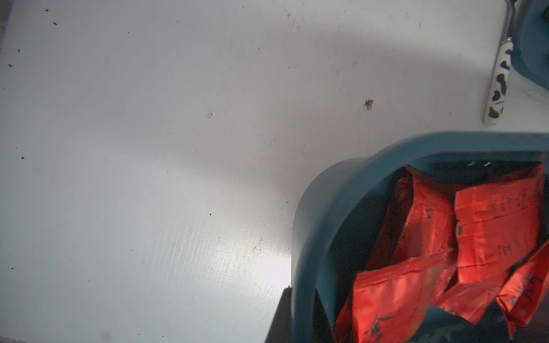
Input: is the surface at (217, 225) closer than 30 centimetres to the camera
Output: Yes.
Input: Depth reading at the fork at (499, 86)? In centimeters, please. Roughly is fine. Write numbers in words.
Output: Twenty-one centimetres.
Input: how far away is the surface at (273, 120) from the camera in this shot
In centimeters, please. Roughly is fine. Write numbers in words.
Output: Twenty centimetres.
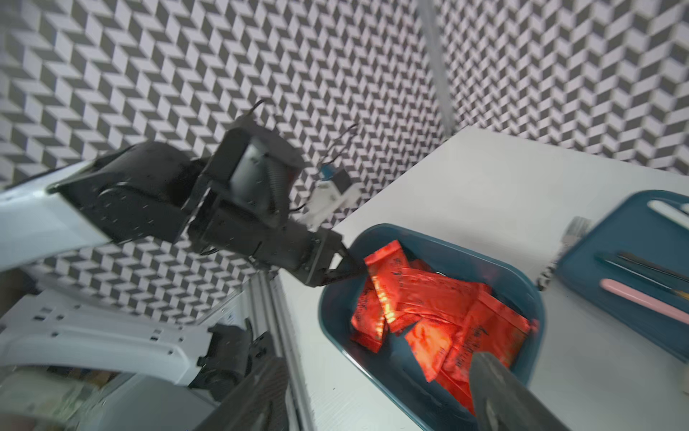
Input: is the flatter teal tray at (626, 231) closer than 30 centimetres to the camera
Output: No.
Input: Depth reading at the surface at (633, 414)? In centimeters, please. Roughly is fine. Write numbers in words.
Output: Twenty-five centimetres.
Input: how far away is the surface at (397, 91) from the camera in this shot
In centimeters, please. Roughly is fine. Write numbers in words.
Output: Sixty-eight centimetres.
